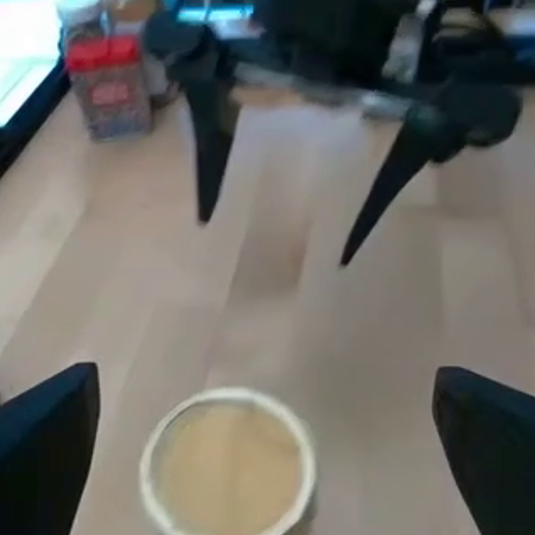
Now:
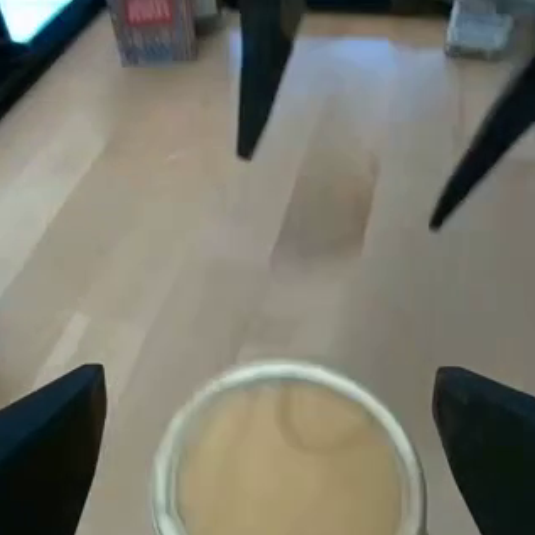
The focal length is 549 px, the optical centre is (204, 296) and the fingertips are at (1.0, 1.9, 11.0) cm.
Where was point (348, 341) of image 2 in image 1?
[296, 362]
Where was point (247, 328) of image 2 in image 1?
[212, 357]
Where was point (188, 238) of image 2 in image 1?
[158, 288]
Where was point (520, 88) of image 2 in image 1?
[388, 161]
